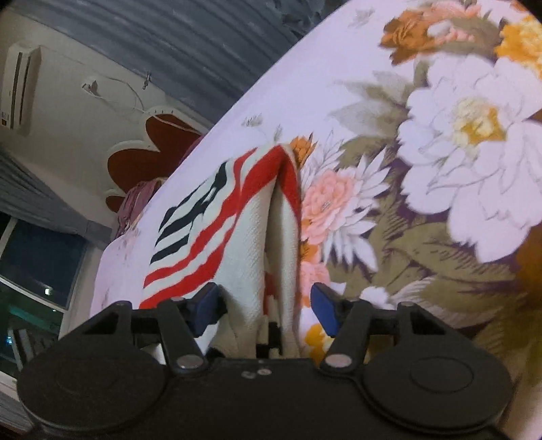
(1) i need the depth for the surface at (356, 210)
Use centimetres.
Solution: 15.2 centimetres.
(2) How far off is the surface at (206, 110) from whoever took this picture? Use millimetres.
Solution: 1445 millimetres.
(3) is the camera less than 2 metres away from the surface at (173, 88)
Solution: Yes.
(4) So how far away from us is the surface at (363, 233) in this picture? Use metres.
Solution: 0.141 metres.
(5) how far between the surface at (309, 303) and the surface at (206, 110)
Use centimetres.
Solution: 158.5 centimetres.
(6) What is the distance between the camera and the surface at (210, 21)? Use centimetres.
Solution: 96.9 centimetres.
